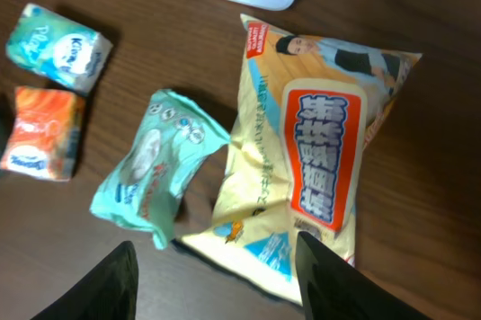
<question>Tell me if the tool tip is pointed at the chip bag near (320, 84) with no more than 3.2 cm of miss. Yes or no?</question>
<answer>No.</answer>
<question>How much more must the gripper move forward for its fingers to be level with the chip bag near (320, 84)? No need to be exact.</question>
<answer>11 cm or so.</answer>
